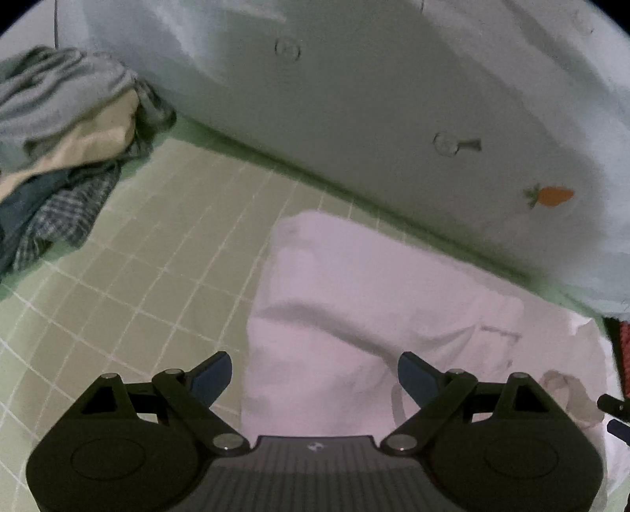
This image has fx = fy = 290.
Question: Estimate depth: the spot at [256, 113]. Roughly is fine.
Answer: 32 cm.

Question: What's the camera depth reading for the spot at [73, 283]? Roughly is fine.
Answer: 21 cm.

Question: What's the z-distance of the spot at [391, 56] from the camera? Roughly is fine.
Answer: 21 cm.

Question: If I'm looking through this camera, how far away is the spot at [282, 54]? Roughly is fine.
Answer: 24 cm.

